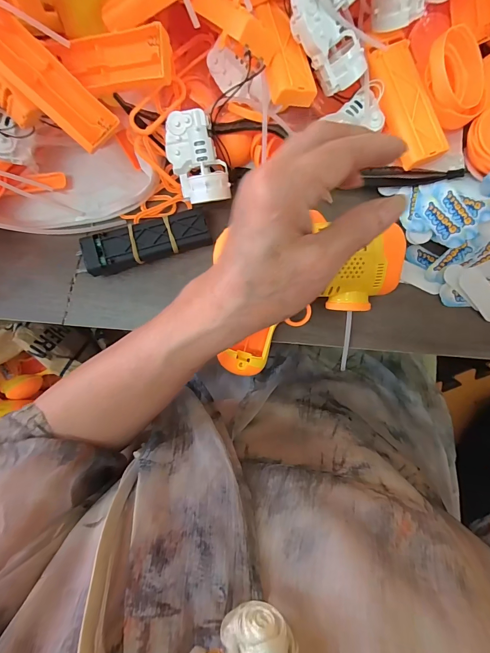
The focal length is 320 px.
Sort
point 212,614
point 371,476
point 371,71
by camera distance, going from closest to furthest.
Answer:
point 212,614, point 371,476, point 371,71

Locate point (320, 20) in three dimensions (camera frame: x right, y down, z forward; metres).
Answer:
(0.053, -0.214, 0.225)

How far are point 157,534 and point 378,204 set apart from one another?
0.202m

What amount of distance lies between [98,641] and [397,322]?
0.942ft

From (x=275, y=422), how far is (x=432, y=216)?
22.0cm

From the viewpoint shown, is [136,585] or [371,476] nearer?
[136,585]

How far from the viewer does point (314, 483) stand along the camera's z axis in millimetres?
200

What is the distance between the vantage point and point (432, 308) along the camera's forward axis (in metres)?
0.290

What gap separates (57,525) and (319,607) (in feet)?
0.478

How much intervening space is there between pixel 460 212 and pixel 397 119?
0.301 feet

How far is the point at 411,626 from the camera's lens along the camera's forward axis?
5.49 inches

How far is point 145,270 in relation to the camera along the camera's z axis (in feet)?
0.987

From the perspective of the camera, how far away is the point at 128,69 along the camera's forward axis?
254 millimetres

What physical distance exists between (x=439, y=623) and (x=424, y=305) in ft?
0.735

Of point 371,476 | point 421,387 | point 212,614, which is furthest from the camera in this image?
point 421,387

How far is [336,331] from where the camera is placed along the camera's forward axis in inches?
11.51

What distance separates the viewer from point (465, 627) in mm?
144

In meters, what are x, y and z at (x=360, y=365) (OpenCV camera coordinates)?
(0.145, 0.049, 0.406)

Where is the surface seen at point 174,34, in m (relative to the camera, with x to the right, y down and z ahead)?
(-0.059, -0.243, 0.269)

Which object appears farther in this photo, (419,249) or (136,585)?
(419,249)

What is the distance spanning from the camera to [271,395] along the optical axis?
12.40 inches

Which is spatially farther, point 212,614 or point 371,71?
point 371,71

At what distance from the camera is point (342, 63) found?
0.242m
